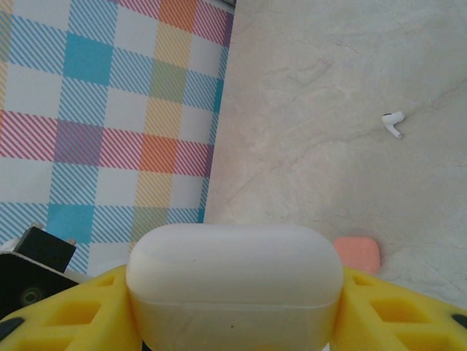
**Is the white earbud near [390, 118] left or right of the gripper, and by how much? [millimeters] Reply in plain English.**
The off-center distance of the white earbud near [390, 118] from the gripper centerline is 186 mm to the right.

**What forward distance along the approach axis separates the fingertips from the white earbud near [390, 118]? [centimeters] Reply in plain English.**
Depth-wise, along the approach, the white earbud near [390, 118] lies in front of the fingers by 26.5 cm.

